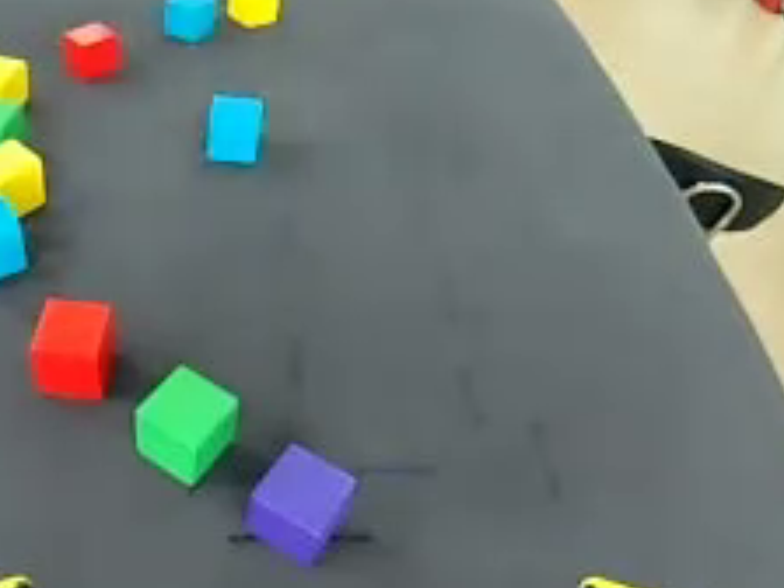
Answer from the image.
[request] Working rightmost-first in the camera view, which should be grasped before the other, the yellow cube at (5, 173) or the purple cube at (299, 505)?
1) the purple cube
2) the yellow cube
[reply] 1) the purple cube
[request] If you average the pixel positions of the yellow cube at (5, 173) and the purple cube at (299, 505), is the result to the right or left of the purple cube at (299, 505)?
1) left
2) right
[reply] 1) left
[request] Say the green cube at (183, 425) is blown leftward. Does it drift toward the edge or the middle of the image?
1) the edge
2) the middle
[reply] 1) the edge
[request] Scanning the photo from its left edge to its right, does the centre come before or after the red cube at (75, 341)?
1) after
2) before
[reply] 1) after
